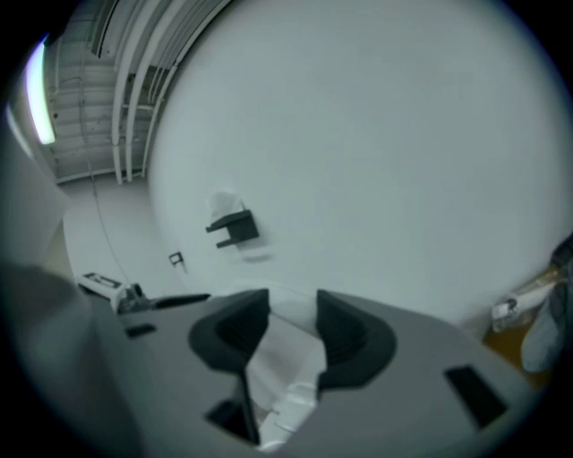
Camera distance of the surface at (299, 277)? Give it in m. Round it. 0.41 metres
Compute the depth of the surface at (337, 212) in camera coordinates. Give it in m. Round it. 0.30 metres
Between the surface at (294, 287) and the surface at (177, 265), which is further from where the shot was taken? The surface at (177, 265)
